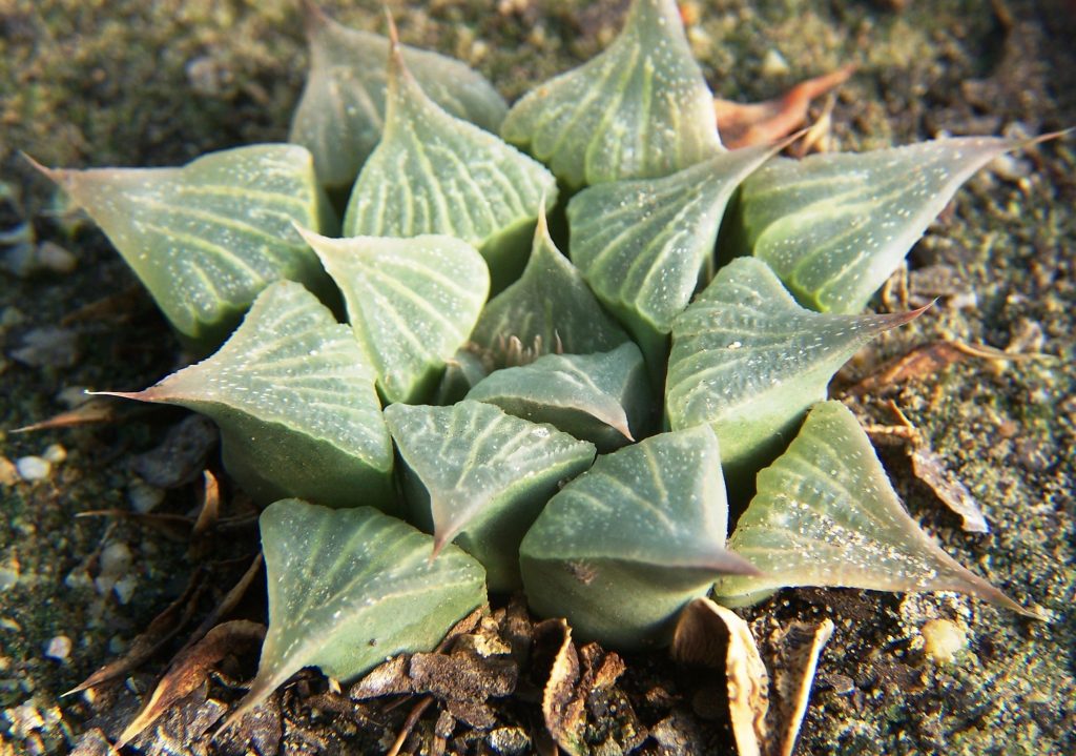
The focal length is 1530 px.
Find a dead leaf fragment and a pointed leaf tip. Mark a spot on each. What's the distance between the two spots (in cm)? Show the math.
Dead leaf fragment: at (192, 671), depth ≈ 11.4 cm
Pointed leaf tip: at (840, 523), depth ≈ 10.8 cm
Offset across the image ≈ 4.8 cm
Depth offset = 11.4 - 10.8 = 0.6 cm
Straight-line distance = √(offset across the image² + depth offset²) = √(4.8² + 0.6²) = 4.8 cm
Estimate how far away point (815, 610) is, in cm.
11.7
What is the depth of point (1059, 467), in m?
0.127
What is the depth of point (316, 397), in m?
0.110
